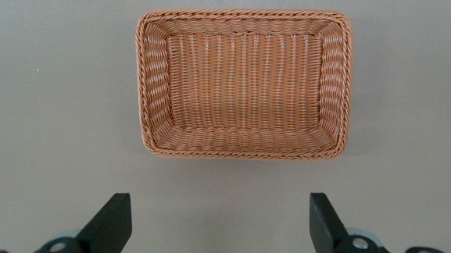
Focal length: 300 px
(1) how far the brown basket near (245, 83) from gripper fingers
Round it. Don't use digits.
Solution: fifteen inches
